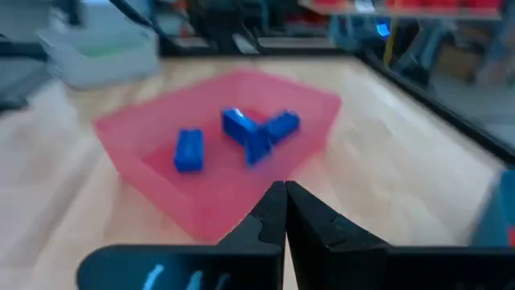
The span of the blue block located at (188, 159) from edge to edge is 31 mm.
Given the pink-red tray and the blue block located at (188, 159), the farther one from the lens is the blue block.
